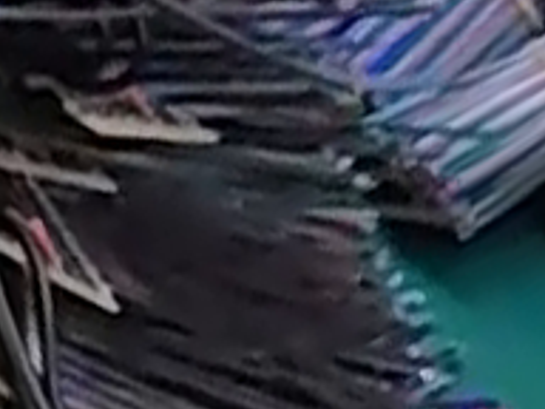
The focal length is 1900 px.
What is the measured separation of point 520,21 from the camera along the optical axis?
0.534m

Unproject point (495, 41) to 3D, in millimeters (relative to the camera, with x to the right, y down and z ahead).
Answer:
(63, -46, 534)

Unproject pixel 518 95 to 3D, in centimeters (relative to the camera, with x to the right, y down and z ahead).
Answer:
(6.6, -3.0, 51.2)

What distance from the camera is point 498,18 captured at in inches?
21.02

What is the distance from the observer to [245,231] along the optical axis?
0.428 metres

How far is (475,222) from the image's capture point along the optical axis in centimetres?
50.9

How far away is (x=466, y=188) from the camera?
1.643ft

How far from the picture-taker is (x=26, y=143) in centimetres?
36.5

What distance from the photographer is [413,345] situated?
47.3 cm

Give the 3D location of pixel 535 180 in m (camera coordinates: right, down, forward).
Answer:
(0.070, -0.006, 0.505)

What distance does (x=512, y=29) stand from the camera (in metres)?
0.534

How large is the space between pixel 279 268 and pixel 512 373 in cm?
7.4

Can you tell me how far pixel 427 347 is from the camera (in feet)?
1.554
